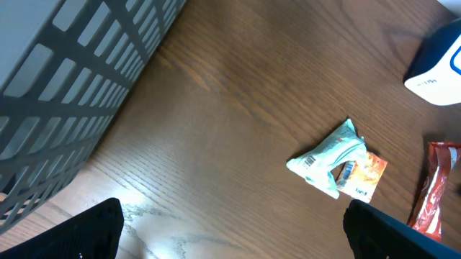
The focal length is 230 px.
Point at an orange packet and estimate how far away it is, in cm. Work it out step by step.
Pixel: (359, 178)
Opposite edges: (351, 196), (372, 153)
Span in pixels = √((372 - 351)² + (196 - 153)²) = 48 px
Actual span ≈ 7.5 cm
Depth = focal length × actual span / span in pixels = 230 × 7.5 / 48 = 35.9 cm
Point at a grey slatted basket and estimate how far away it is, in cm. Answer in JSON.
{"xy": [66, 85], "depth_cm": 14.5}
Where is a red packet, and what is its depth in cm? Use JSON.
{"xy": [425, 222], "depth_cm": 40.8}
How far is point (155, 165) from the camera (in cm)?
33.7
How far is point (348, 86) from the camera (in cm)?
38.6
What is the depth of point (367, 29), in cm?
39.0
